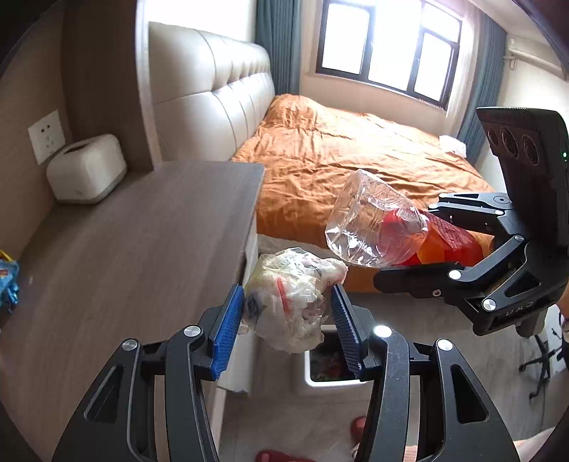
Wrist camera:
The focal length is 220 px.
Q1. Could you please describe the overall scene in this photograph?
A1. The photograph shows a bedroom with a brown surface in the foreground and a bed with an orange cover beneath a bright window. A black robotic gripper holds a crumpled, shiny clear wrapper. Another black robotic device enters from the right, next to a clear and red item.

Q2. Which would the camera see as farther away: the bedside counter near (142, 227) or the white bin near (313, 384)?
A2. The white bin.

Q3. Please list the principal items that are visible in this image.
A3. The visible items include a crumpled wrapper, black robotic devices, a brown surface, a bed with an orange cover, a white rounded container, a white bin on the floor, a window and curtains.

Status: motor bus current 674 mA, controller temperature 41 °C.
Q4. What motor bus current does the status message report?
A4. The reported motor bus current is 674 mA.

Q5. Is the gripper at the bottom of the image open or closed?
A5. The gripper is partly closed around a crumpled wrapper, with its fingers still apart.

